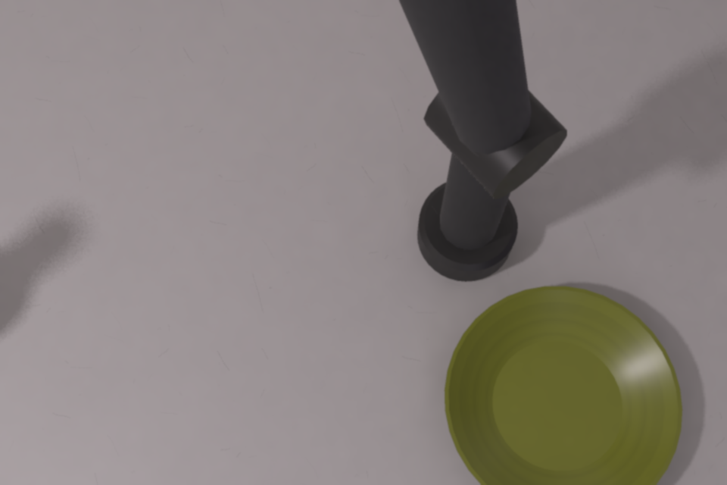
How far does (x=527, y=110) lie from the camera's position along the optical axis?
48.6 cm

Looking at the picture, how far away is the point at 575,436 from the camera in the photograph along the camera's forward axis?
0.672m

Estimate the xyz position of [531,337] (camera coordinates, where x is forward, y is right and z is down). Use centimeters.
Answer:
(69.3, 12.3, 7.0)

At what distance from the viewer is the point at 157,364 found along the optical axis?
2.287ft

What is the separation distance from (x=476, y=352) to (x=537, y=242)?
4.08 inches

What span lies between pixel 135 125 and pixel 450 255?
10.91 inches

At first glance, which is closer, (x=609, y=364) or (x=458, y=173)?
(x=458, y=173)

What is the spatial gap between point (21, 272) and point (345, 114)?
0.918ft

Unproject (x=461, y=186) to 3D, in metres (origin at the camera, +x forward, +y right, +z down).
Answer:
(0.586, 0.061, -0.035)

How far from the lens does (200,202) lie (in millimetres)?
737

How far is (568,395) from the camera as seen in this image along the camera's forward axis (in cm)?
68.2

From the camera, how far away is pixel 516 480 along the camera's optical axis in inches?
25.76

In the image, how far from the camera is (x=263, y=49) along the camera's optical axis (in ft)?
2.556

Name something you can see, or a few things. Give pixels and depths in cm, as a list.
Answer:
- plate (562, 393): 68.2 cm

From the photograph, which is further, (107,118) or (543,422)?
(107,118)

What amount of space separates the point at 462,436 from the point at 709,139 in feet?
1.026

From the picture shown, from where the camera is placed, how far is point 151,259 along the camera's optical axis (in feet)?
2.371
